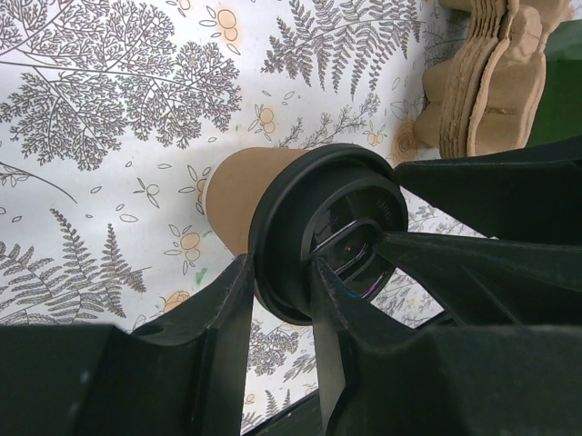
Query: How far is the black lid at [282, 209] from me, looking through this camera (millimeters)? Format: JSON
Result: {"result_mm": 142}
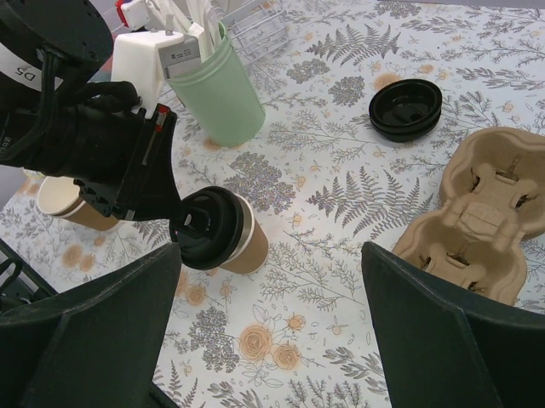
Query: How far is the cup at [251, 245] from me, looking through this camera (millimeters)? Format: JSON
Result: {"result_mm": 368}
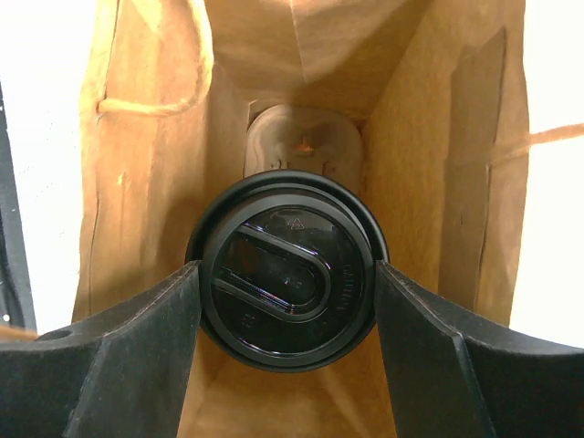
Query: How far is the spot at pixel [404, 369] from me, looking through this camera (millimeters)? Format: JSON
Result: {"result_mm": 105}
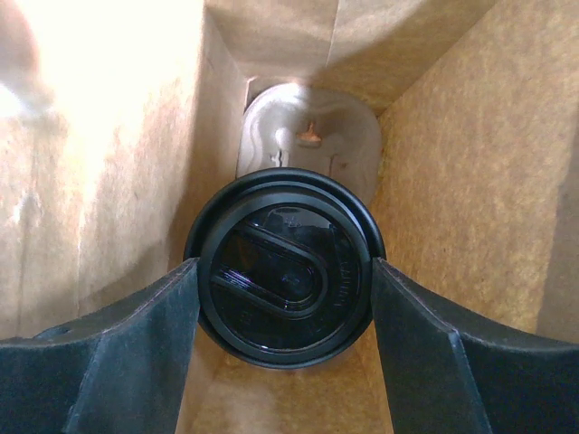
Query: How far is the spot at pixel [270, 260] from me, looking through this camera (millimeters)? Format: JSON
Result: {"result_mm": 144}
